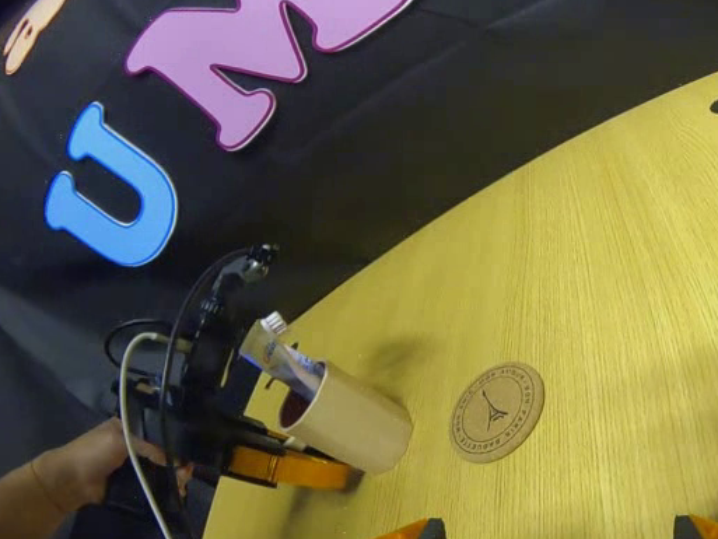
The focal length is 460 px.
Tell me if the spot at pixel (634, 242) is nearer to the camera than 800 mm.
yes
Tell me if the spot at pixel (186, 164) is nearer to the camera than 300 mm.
no
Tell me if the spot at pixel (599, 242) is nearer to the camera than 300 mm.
no
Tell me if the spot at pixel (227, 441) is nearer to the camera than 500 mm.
yes
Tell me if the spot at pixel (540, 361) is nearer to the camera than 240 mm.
no
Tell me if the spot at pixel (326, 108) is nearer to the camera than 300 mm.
no
